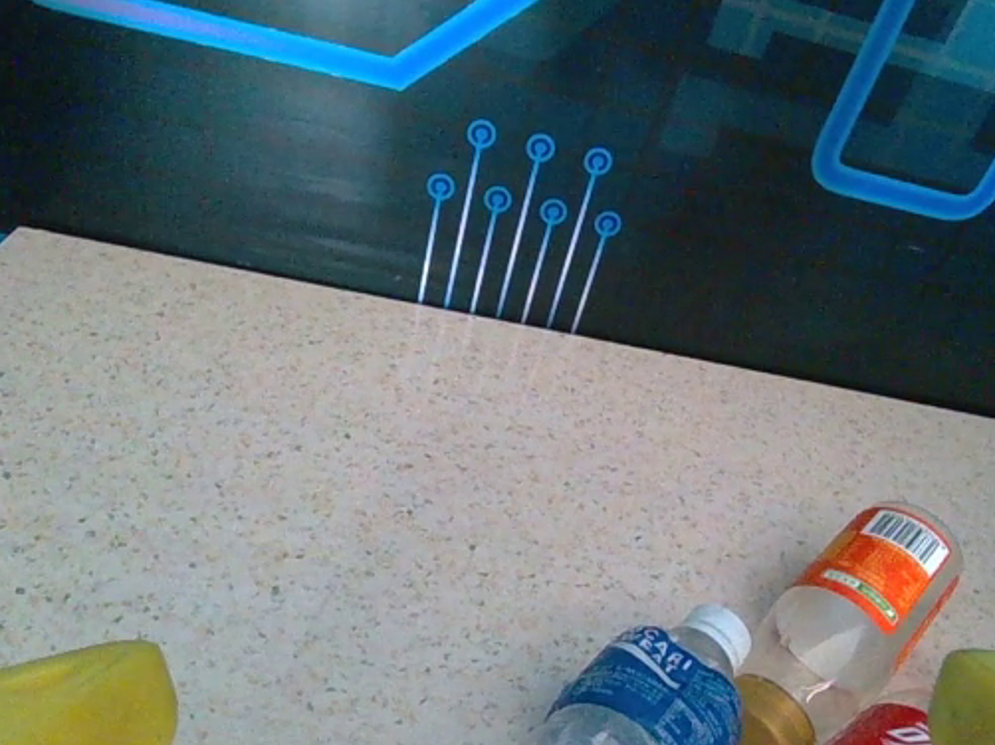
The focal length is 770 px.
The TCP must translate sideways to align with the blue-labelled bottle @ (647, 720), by 33 mm right.
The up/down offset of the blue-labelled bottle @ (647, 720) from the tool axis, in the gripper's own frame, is 143 mm down.
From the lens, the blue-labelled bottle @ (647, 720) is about 262 mm away.
